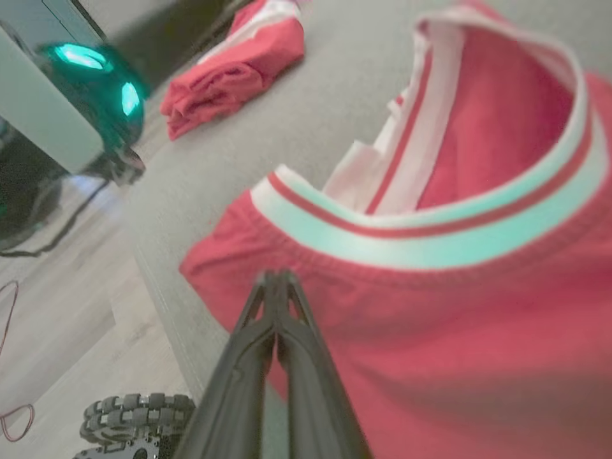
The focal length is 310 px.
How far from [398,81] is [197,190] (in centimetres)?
20.5

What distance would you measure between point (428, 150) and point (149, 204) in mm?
322

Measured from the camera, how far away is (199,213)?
0.292 m

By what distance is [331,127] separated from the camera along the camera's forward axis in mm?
263

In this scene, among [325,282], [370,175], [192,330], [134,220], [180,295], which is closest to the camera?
[325,282]

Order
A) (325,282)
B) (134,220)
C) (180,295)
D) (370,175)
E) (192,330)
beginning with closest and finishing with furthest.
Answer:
1. (325,282)
2. (370,175)
3. (192,330)
4. (180,295)
5. (134,220)

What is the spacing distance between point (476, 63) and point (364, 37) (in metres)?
0.246

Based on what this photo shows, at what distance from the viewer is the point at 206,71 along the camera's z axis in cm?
33.8

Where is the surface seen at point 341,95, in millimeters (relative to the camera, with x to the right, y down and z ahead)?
(30, -117, 289)

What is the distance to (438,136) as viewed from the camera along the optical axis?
5.48 inches

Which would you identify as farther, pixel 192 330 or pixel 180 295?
pixel 180 295

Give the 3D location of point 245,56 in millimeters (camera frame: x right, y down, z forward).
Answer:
(-65, -183, 340)

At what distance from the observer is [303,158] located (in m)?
0.256

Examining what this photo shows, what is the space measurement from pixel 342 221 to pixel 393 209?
39mm

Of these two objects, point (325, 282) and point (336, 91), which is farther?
point (336, 91)

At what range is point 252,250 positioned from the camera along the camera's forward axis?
109 mm

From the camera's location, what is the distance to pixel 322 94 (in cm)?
30.7

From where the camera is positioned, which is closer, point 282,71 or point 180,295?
point 180,295

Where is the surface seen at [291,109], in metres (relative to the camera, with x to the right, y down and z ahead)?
(-0.015, -0.116, 0.315)

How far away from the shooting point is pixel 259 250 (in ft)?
0.357

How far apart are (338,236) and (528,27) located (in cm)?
24.4

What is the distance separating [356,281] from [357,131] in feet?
0.546

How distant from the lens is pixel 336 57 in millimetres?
344
